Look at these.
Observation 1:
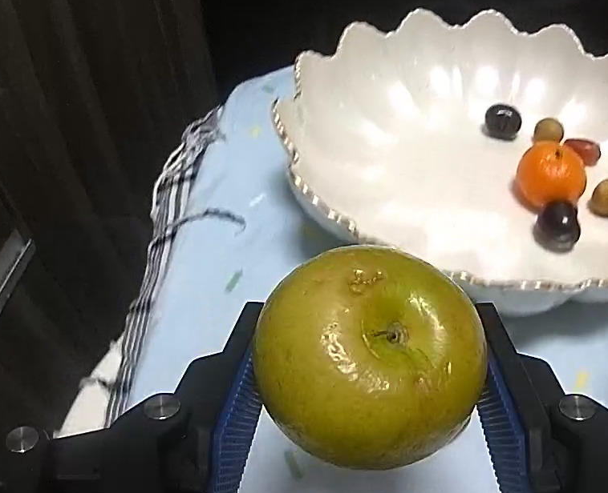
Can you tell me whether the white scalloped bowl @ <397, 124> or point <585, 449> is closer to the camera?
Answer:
Point <585, 449>
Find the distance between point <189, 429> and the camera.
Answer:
Approx. 7.7 cm
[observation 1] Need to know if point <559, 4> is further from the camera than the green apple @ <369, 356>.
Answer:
Yes
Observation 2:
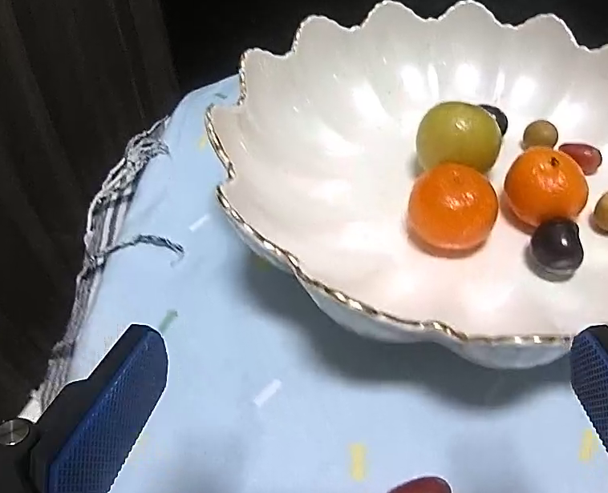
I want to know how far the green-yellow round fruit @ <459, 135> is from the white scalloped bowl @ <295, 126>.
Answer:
Approx. 9.8 cm
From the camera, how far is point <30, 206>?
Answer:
Approx. 44.6 cm
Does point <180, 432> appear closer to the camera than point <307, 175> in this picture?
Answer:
Yes
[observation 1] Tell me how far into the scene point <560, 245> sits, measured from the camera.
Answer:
Approx. 26.0 cm
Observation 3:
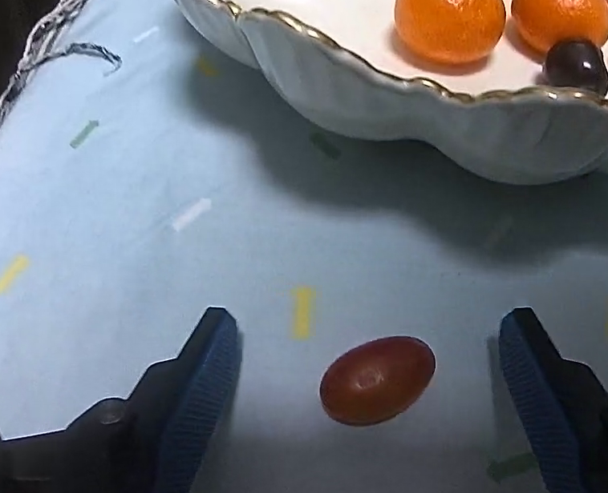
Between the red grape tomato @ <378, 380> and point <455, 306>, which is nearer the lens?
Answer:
The red grape tomato @ <378, 380>
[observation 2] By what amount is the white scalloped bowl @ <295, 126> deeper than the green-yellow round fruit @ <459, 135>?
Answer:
Approx. 4.3 cm
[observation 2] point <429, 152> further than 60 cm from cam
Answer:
No
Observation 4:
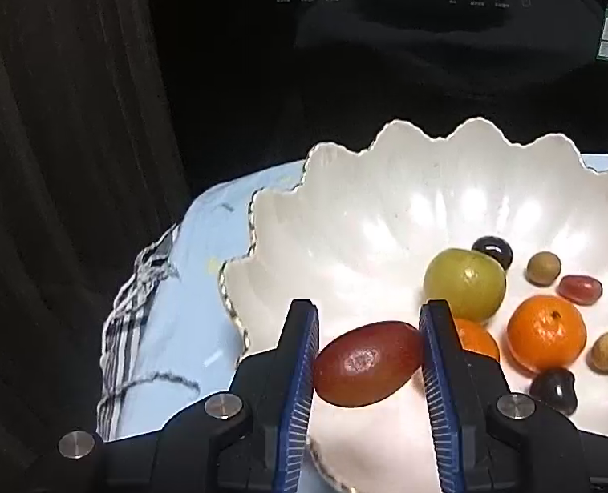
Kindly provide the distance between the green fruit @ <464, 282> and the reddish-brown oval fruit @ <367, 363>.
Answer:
Approx. 16.2 cm
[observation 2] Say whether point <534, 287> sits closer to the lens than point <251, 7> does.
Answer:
Yes
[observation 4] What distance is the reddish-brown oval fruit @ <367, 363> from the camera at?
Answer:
Approx. 11.1 cm
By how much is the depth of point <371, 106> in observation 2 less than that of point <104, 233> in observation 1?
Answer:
23.7 cm
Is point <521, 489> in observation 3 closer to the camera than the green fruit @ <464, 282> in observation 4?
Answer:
Yes
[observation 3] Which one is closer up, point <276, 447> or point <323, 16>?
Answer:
Point <276, 447>
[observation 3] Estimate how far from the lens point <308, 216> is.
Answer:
Approx. 15.2 cm
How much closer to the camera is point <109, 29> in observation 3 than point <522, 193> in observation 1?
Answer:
8.7 cm
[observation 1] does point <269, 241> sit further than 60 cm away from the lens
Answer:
No
